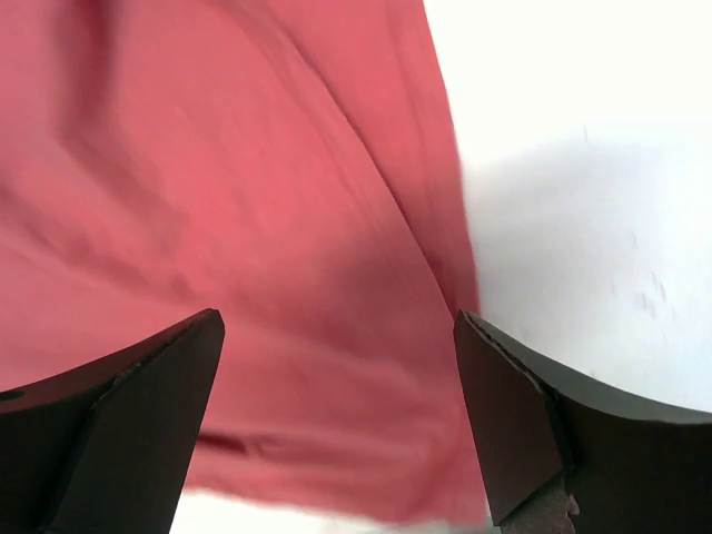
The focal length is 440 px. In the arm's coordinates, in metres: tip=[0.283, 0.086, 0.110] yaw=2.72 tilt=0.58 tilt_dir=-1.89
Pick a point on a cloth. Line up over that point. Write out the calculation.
Cloth: at (246, 158)
Spot straight below the gripper: (358, 247)
Offset right in the picture ~ -0.061 m
Offset up in the picture ~ 0.048 m
Picture right, in the arm's axes = (cos(yaw), sin(yaw)) = (cos(2.72), sin(2.72)) = (-0.912, 0.409)
Picture up, in the arm's axes = (-sin(yaw), cos(yaw)) = (-0.409, -0.912)
Move = offset right * picture right + offset up * picture up = -0.061 * (-0.912, 0.409) + 0.048 * (-0.409, -0.912) = (0.036, -0.069) m
Goal = tip + move = (0.283, 0.086) + (0.036, -0.069) = (0.319, 0.017) m
Length of the move = sqrt(0.036**2 + (-0.069)**2) = 0.078 m
Lined up before the move (within 0.02 m)? 0.078 >= 0.02, so no
